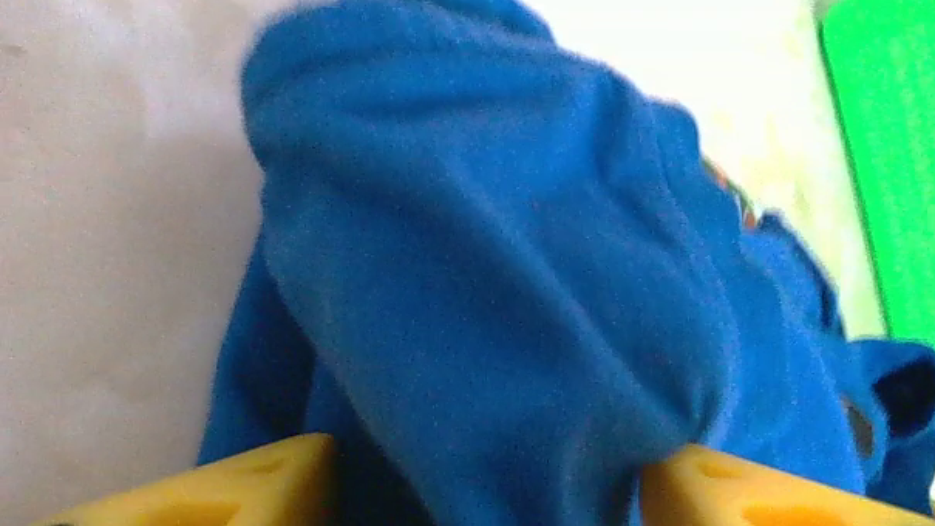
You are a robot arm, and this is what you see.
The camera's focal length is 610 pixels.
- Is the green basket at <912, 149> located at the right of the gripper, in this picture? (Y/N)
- Y
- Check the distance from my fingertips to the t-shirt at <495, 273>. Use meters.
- Roughly 0.035 m
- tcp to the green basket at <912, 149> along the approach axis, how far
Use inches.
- Roughly 12.6 in
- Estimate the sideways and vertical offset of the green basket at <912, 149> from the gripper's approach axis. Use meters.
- Right by 0.281 m / down by 0.045 m
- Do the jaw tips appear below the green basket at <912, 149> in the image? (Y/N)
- Y
